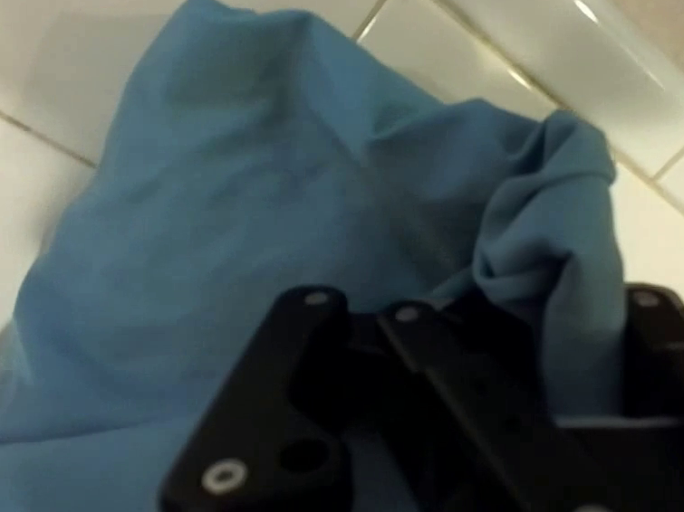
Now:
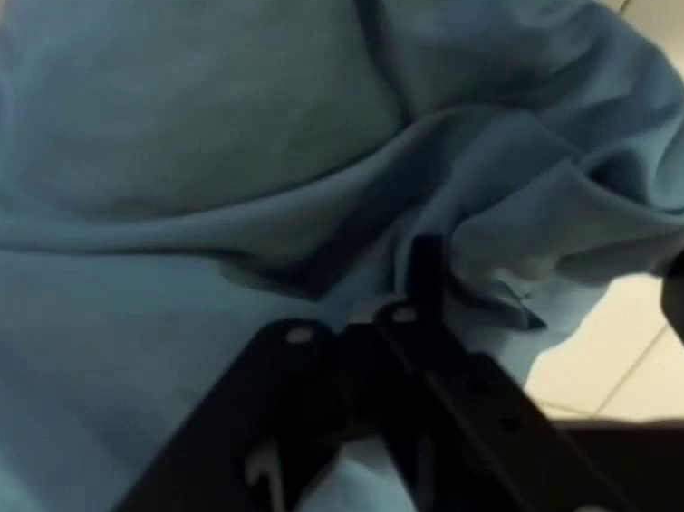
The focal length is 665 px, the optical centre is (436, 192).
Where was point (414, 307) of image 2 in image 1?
on the gripper
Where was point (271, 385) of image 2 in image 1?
on the gripper
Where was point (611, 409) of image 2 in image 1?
out of view
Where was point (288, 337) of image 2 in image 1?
on the gripper
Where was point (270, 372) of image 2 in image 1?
on the gripper
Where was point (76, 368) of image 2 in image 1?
out of view
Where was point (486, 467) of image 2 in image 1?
on the gripper
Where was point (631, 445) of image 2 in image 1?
on the gripper
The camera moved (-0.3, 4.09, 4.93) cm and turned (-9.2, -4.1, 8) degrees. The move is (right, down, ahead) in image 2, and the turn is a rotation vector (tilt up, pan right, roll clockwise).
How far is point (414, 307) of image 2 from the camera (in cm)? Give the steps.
In image 1: it moves with the camera, so can't triangulate
Estimated depth ≈ 12.6 cm
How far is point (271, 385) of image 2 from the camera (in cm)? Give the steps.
In image 1: it moves with the camera, so can't triangulate
Estimated depth ≈ 10.2 cm
